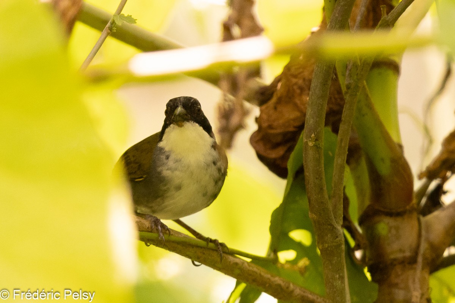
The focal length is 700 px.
What's the camera depth reading for point (105, 255)? [millimeters] Reply in plain English.
The camera sees point (105, 255) at a depth of 266 millimetres.
Seen from the camera, which is farther off, the bird at (175, 168) or point (18, 102)? Reply in plain English.
Of the bird at (175, 168) and point (18, 102), the one with the larger depth is the bird at (175, 168).
point (416, 252) further than 910 millimetres from cam
Write 1 for yes and 0 for no.
0
